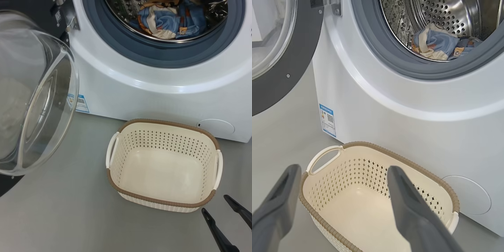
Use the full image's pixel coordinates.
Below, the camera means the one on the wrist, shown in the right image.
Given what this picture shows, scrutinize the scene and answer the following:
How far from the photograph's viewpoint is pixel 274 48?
39.9 cm

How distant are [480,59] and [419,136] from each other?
0.180 metres

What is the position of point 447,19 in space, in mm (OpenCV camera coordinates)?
(187, -296, 659)

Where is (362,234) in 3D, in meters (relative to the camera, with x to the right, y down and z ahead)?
(-0.032, 0.234, 0.458)

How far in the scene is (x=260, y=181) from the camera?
54.4 centimetres

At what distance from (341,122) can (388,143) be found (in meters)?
0.158

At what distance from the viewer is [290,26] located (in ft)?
1.320

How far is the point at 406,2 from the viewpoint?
65.0 centimetres

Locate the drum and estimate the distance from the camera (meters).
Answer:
[452,3], 0.636 meters

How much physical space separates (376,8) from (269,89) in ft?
0.914

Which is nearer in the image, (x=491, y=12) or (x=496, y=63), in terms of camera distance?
(x=496, y=63)

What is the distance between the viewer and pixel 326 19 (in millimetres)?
475

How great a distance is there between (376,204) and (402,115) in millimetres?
221

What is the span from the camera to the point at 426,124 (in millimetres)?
445

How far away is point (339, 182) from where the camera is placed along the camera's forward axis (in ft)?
1.674

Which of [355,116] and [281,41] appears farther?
[355,116]

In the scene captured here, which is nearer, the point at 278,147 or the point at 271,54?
the point at 271,54

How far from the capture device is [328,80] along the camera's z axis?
0.561 meters
